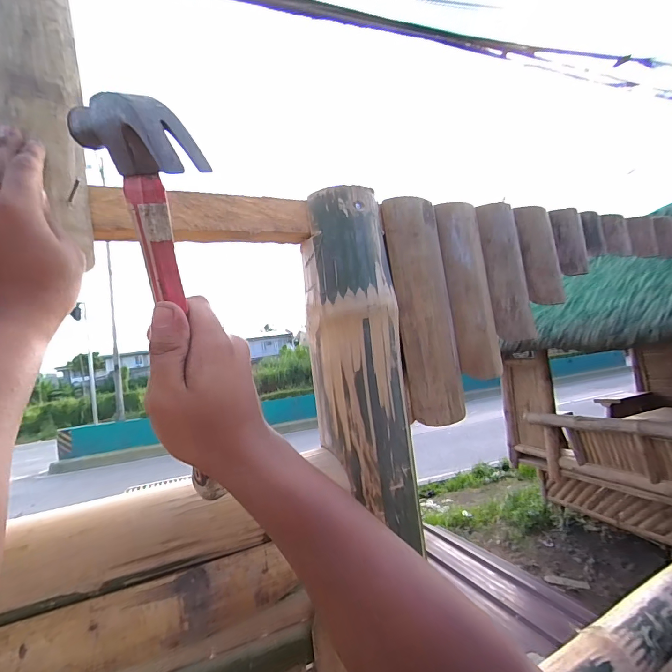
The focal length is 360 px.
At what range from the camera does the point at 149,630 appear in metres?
0.282

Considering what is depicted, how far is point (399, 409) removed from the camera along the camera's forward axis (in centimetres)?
38.8

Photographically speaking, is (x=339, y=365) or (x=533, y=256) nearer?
(x=339, y=365)

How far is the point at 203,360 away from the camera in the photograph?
22.5 centimetres

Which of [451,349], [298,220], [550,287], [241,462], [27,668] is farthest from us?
[550,287]

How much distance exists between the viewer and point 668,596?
75.5 cm

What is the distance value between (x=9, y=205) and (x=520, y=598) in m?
2.863

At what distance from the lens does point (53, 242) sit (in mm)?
255

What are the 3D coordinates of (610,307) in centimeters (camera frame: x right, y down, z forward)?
(166.8, -17.5, 220.4)

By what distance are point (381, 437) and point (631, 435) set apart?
8.736 feet

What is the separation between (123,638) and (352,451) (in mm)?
230

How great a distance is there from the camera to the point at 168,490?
12.81 inches

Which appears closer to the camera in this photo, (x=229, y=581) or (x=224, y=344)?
(x=224, y=344)

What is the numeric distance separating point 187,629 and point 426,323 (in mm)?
366

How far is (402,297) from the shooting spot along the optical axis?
1.414ft

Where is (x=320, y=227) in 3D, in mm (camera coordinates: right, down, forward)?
(-16, -117, 388)

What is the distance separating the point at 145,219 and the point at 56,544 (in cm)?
25.6

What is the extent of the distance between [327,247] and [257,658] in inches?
15.36

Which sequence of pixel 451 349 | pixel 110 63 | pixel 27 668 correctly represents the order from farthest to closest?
1. pixel 110 63
2. pixel 451 349
3. pixel 27 668

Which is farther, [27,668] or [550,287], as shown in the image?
[550,287]

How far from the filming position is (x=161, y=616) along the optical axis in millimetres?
286

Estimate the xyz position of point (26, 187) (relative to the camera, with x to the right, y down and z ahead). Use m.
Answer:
(-0.215, -0.103, 0.252)

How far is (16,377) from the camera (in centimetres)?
21.5
